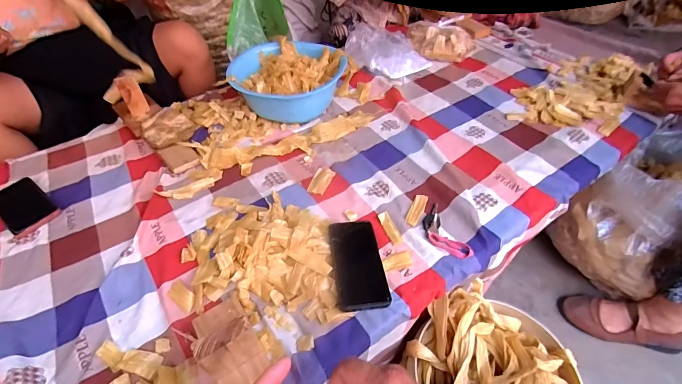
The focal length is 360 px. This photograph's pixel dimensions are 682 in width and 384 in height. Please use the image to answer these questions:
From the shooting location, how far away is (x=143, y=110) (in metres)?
0.82

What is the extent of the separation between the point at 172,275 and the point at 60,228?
264 mm

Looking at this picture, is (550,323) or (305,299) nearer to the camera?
(305,299)

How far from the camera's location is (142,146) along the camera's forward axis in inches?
31.78

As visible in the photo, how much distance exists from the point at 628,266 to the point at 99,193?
3.556 ft

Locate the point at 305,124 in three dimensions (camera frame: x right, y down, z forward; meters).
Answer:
(-0.083, -0.156, 0.829)

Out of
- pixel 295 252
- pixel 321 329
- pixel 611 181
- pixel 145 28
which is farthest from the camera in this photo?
pixel 145 28

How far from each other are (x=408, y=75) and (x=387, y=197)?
443 millimetres

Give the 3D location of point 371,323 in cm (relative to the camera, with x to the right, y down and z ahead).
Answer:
(4.4, 18.7, 50.9)

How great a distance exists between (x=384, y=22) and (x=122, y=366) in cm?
134.2

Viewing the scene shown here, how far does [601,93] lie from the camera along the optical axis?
80.5 centimetres

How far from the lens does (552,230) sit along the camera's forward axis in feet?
2.87

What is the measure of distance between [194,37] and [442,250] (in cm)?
94.2

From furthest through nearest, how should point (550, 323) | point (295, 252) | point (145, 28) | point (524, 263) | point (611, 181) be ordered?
point (145, 28)
point (524, 263)
point (550, 323)
point (611, 181)
point (295, 252)

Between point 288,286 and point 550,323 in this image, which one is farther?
point 550,323

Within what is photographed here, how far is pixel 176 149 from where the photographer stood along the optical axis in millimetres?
766

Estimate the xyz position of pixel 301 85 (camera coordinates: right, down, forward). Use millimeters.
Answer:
(-88, -238, 801)

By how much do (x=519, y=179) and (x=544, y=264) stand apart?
1.285 ft

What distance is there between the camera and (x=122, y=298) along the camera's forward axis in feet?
1.81

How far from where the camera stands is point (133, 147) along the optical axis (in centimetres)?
80.7

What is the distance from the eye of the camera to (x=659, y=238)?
67.0cm

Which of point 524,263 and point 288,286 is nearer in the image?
point 288,286

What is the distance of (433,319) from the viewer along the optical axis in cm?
60.3
